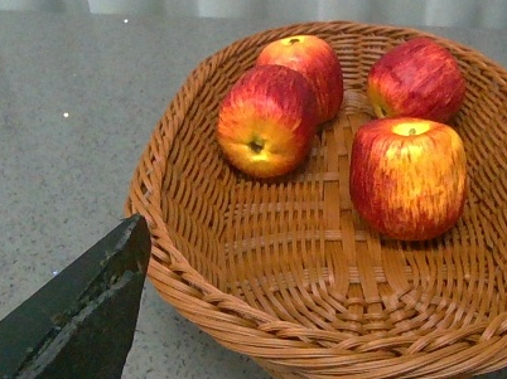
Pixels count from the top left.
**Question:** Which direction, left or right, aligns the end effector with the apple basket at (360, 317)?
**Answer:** right

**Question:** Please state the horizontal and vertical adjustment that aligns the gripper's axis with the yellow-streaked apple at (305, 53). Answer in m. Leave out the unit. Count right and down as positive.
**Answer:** [-0.010, 0.076]

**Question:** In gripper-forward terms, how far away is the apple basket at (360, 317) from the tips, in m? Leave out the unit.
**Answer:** 0.088

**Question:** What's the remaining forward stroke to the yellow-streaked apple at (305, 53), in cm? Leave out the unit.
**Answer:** 26.8

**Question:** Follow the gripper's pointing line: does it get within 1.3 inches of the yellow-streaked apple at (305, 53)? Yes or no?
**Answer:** No

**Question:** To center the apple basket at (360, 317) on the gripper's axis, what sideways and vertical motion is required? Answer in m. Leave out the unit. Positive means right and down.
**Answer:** [0.017, 0.142]

